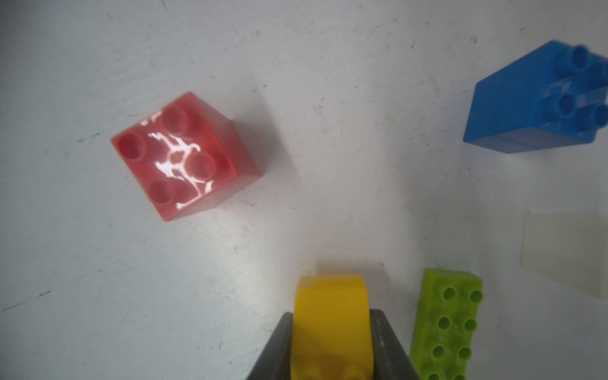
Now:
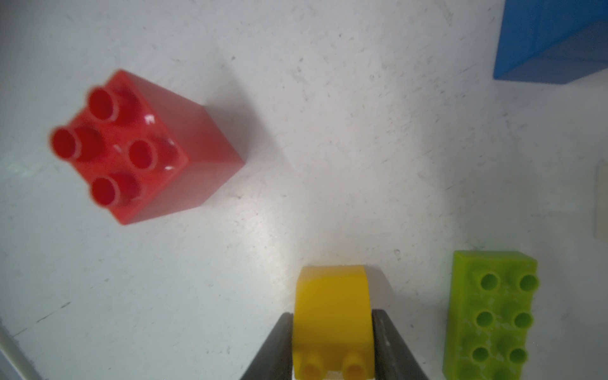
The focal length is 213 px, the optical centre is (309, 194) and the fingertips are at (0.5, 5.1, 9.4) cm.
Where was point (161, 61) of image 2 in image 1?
[197, 75]
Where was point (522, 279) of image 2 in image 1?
[472, 293]
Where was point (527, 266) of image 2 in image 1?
[476, 283]
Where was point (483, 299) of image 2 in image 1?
[444, 307]
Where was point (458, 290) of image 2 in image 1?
[426, 299]
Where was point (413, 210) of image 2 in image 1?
[397, 232]
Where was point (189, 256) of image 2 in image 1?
[195, 253]
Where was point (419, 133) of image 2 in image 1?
[407, 172]
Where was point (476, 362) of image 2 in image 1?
[435, 357]
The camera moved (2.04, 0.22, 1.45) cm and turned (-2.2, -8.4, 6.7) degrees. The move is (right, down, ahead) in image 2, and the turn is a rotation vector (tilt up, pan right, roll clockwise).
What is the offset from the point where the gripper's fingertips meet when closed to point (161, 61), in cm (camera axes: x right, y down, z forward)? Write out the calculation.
Same point in image 1: (197, 75)
Lens distortion: small
With the camera's turn undone = (197, 75) rotated by (2.2, 8.4, -6.7) degrees = (220, 84)
Parallax in x = 220 - 161 = 59 px
Pixels from centre = 220 - 309 = -89 px
Depth = (focal length × move right - pixels from centre × move ahead) / parallax = (213 × 2.04 - (-89) × 1.45) / 59 = (434.52 - (-129.05)) / 59 = 563.57 / 59 = 9.6 cm
Right of the camera ≈ -6.7 cm
Down from the camera ≈ -5.6 cm
Offset = (right, down, depth) - fingertips = (-6.7, -5.6, 9.6) - (0.5, 5.1, 9.4) = (-7.2, -10.7, 0.2) cm
If I closed now, would that point be between the fingertips? no
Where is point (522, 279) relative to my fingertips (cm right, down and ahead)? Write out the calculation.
Same point in image 1: (472, 293)
Lens distortion: small, but non-square pixels can throw off triangulation
Depth ≈ 8.9 cm
Right of the camera ≈ 8.9 cm
Down from the camera ≈ 3.3 cm
Offset = (right, down, depth) - fingertips = (8.9, 3.3, 8.9) - (0.5, 5.1, 9.4) = (8.4, -1.8, -0.5) cm
If I closed now, would that point be between the fingertips? no
